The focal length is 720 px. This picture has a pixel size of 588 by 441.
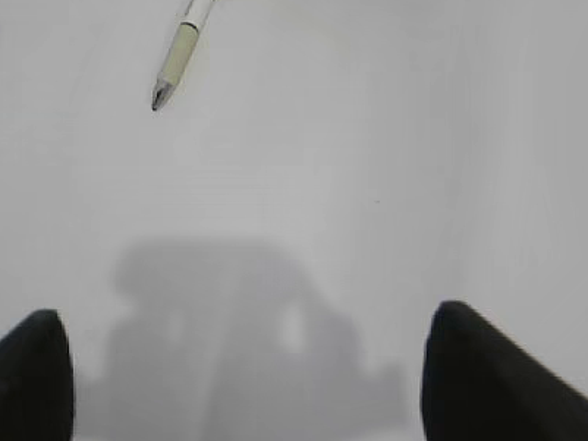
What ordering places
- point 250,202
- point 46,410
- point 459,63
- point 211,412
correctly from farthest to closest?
point 459,63, point 250,202, point 211,412, point 46,410

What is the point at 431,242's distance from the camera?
13.71 inches

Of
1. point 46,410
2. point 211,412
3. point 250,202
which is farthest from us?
point 250,202

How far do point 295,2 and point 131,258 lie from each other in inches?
6.84

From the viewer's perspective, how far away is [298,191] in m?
0.353

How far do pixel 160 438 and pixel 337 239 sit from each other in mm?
121

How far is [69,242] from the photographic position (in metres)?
0.333

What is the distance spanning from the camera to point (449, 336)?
4.29 inches

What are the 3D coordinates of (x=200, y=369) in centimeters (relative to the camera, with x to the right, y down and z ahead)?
(-4.1, 6.6, 31.5)

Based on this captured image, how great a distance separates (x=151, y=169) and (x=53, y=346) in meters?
0.252

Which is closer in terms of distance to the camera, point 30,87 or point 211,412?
point 211,412

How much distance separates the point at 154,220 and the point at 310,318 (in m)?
0.087

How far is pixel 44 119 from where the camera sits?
359 mm

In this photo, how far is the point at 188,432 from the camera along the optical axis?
30.5cm

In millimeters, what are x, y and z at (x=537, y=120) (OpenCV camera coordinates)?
(126, -52, 382)

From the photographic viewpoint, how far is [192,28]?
1.247 ft

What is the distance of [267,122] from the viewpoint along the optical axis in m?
0.368

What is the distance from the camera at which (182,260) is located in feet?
1.097

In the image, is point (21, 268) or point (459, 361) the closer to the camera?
point (459, 361)

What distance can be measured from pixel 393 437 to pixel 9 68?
263 millimetres

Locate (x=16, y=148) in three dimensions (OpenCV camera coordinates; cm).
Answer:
(-13.7, -3.6, 35.1)

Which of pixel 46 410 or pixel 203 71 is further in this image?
pixel 203 71

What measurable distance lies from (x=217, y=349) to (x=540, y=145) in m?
0.194
